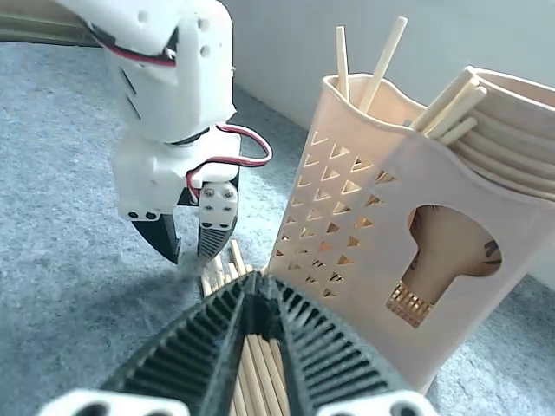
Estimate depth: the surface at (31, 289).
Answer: 24.1 cm
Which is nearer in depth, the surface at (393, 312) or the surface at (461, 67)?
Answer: the surface at (393, 312)
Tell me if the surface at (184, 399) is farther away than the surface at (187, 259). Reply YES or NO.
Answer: NO
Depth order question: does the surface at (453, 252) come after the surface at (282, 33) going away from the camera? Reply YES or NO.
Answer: NO
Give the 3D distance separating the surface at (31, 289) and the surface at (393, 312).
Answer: 22.2 cm
